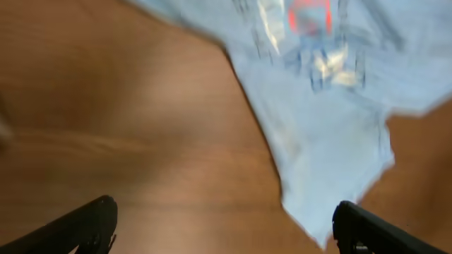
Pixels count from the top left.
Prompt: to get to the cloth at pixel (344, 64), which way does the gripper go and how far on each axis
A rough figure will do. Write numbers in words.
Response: Seventeen centimetres to the right; one centimetre up; twenty-seven centimetres forward

